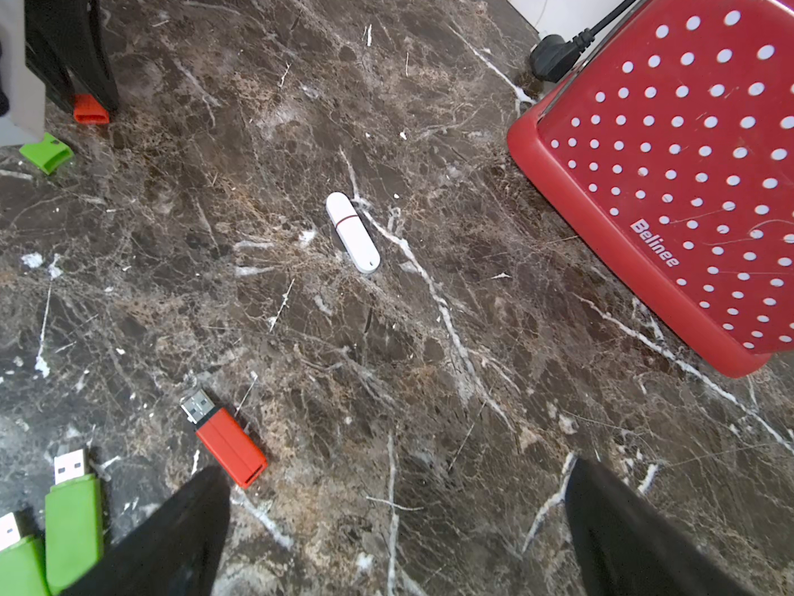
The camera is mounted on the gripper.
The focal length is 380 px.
<question>Guess how far the capped white drive located at <352, 232> is from the lens. Roughly is fine.</question>
<answer>26 cm.</answer>
<question>Would the gripper have to move left or right to meet the capped white drive located at <352, 232>?</question>
<answer>Left.</answer>
<question>The gripper needs to line up with the uncapped red usb drive located at <228, 440>; what side-to-side move does that take? Roughly is fine.</question>
<answer>Left 9 cm.</answer>
